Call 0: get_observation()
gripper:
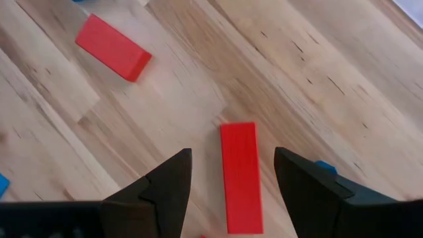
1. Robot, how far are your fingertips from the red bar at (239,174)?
2.4in
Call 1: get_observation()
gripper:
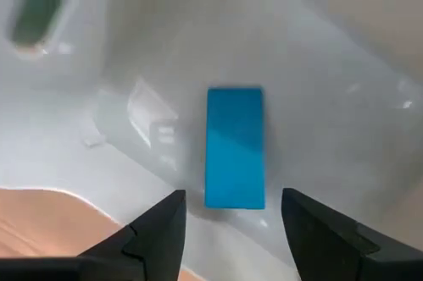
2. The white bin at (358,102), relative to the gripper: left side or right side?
right
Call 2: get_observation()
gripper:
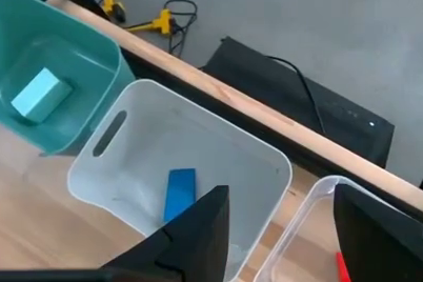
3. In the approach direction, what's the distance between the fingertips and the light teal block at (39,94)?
12.1in
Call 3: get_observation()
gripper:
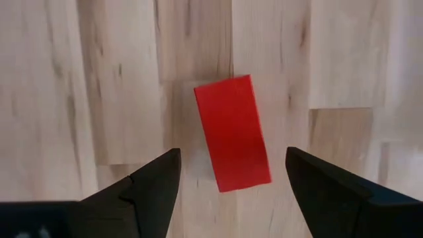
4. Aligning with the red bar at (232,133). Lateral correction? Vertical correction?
left 0.1in, then up 0.4in
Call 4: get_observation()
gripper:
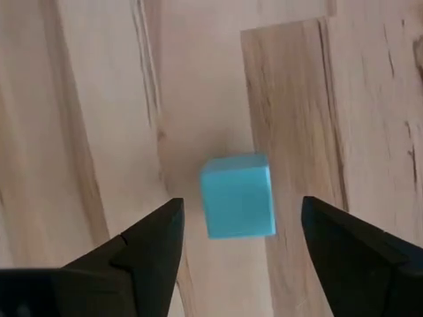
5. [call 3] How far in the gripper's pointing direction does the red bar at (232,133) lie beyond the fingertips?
0.3in
